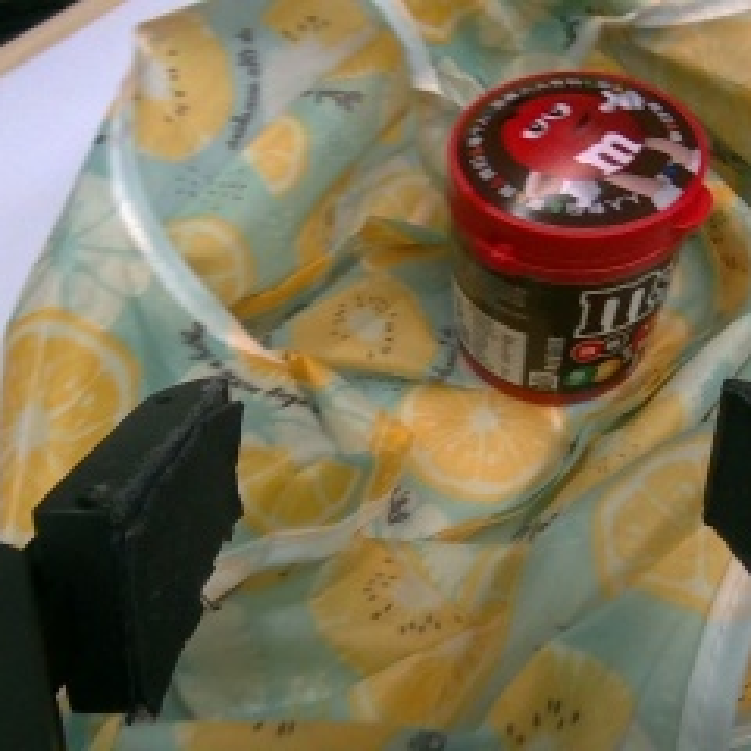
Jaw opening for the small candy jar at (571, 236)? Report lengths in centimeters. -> 5.5 cm.
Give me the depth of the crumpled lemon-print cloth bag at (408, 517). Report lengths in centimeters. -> 19.5 cm.
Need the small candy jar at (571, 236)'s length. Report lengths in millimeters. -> 93 mm.
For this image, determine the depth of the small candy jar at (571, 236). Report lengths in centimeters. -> 15.3 cm.
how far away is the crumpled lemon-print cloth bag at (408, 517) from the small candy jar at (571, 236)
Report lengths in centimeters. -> 9.1 cm.
